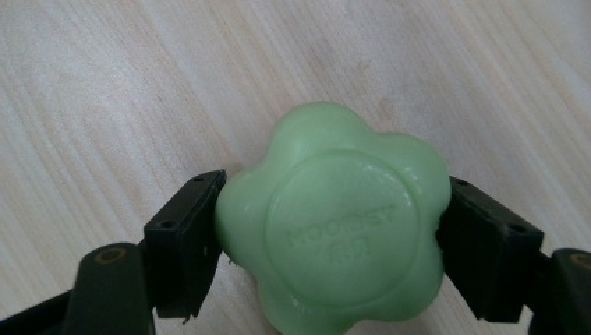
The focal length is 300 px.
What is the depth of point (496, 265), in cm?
6.5
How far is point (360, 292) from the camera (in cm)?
7.0
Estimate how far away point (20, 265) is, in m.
0.106
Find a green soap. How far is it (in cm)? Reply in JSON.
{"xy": [329, 212], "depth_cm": 6.2}
